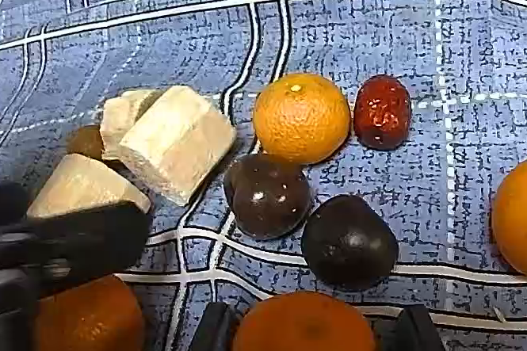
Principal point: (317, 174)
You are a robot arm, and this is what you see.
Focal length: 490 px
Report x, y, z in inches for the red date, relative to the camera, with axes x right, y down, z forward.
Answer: (0.9, -1.0, 6.3)
